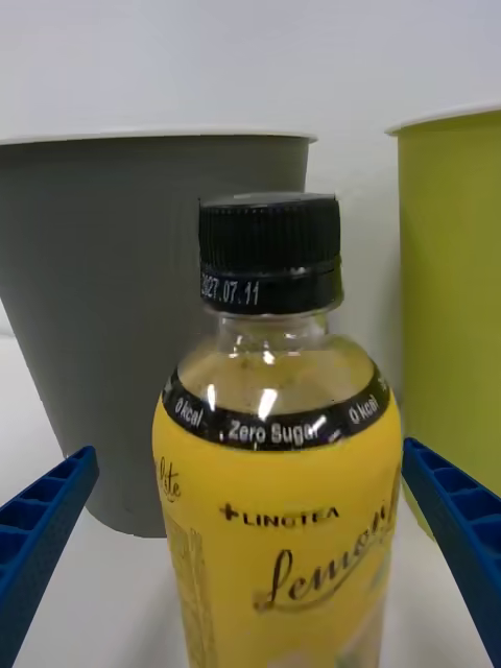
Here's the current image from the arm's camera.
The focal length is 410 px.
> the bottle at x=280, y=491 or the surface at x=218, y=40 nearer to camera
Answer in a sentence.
Of the two, the bottle at x=280, y=491 and the surface at x=218, y=40, the one nearest the camera is the bottle at x=280, y=491.
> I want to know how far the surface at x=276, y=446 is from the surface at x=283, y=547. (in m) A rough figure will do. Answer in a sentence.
The real-world distance between the surface at x=276, y=446 and the surface at x=283, y=547 is approximately 0.02 metres.
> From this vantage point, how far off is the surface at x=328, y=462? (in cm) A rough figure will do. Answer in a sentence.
In camera coordinates, the surface at x=328, y=462 has a depth of 8 centimetres.
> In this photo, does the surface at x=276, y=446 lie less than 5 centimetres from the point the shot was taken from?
No
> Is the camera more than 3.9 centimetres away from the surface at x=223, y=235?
Yes
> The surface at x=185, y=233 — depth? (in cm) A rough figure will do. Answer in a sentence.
From the viewpoint of this photo, the surface at x=185, y=233 is 18 centimetres away.
